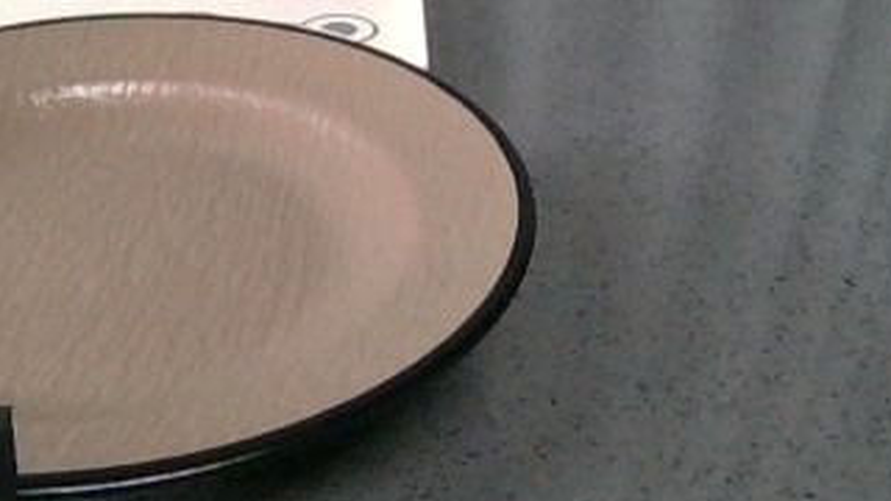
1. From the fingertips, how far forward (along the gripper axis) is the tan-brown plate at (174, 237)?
19.5cm
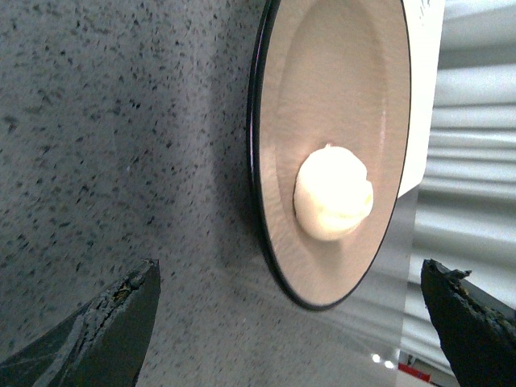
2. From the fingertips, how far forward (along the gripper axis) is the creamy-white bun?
8.1cm
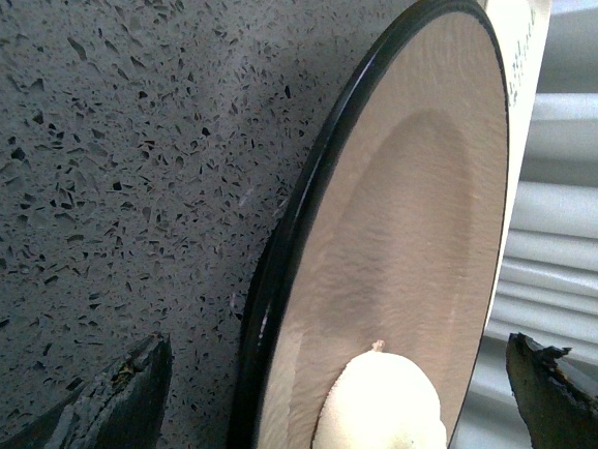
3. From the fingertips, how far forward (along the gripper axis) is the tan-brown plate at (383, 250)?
6.7cm
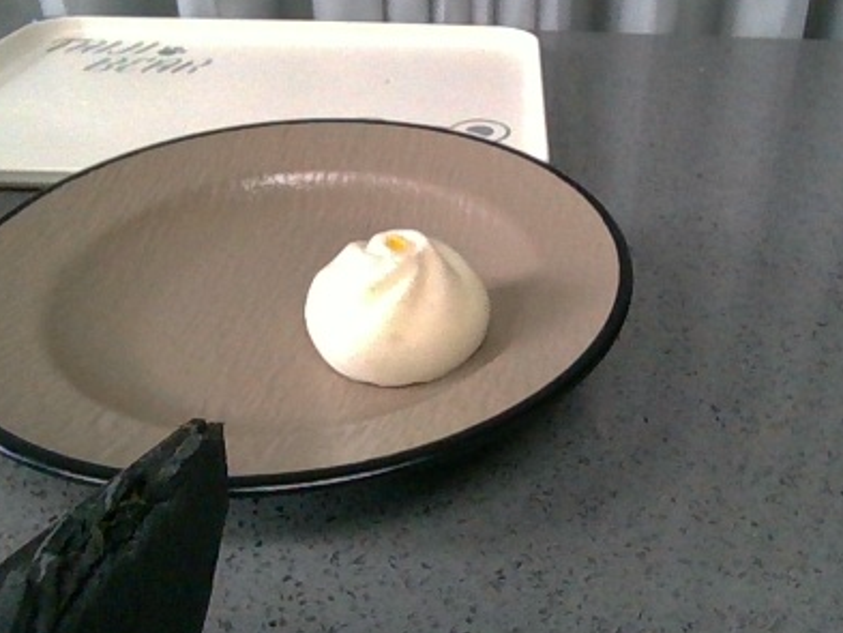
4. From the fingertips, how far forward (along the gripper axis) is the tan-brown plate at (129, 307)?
17.3cm
